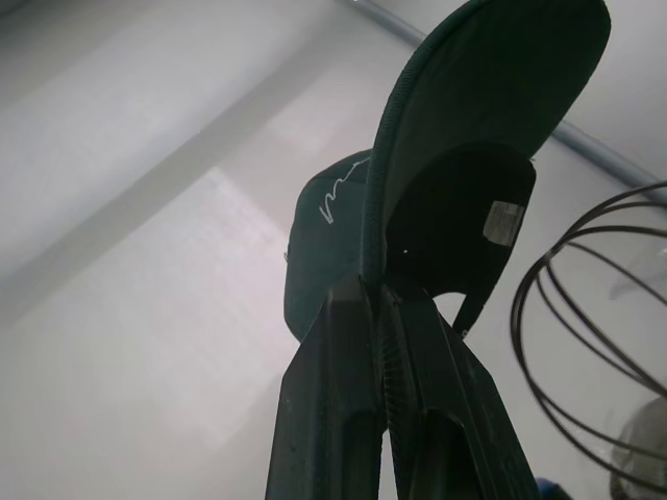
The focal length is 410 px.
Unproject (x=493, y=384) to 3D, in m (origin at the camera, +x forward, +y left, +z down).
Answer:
(0.068, -0.026, 0.022)

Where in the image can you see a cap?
(469, 136)

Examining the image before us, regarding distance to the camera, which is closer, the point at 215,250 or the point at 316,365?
the point at 316,365

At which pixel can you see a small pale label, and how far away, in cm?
[505,221], 17.1 cm

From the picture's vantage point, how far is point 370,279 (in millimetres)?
92

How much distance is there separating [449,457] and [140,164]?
0.793m

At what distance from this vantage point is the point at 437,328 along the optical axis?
7.5cm

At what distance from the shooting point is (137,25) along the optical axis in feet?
2.783

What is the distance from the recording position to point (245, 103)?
30.62 inches

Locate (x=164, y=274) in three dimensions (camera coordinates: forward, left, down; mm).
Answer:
(651, 271, 37)

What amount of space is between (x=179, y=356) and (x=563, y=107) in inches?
23.02

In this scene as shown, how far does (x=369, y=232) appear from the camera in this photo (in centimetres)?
9.3

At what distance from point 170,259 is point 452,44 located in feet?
2.105

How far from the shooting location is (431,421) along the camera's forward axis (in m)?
0.062

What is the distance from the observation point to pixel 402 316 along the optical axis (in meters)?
0.077

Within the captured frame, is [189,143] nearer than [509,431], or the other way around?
[509,431]

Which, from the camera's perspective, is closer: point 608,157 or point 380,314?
point 380,314

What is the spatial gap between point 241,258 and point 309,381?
0.608m

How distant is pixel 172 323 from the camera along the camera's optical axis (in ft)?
2.034
